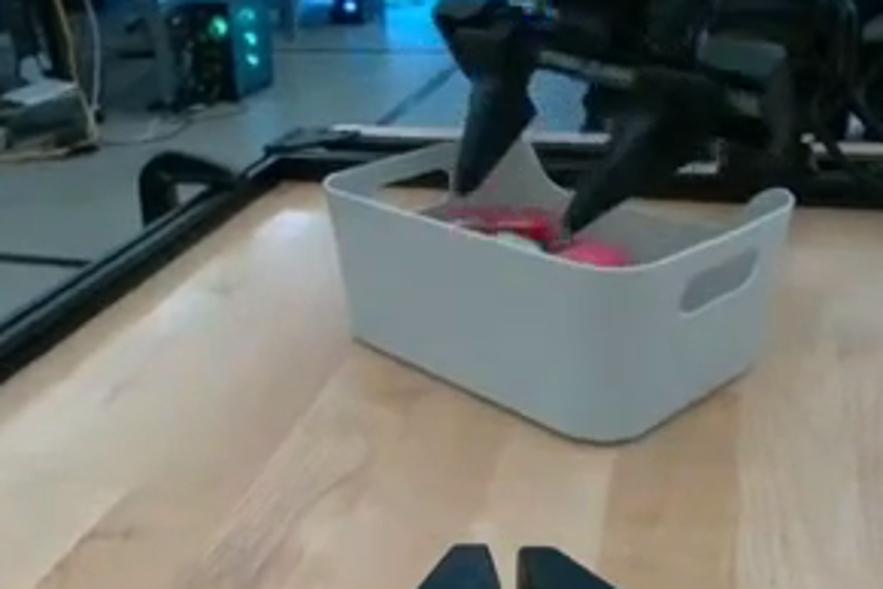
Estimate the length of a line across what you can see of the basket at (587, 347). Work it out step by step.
Real size ≈ 20.2 cm
Edges: (337, 253), (761, 330)
Size in pixels = sqrt((761 - 337)^2 + (330 - 253)^2) = 431 px
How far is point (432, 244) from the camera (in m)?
0.430
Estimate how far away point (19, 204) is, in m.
3.656
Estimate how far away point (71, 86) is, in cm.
455.7
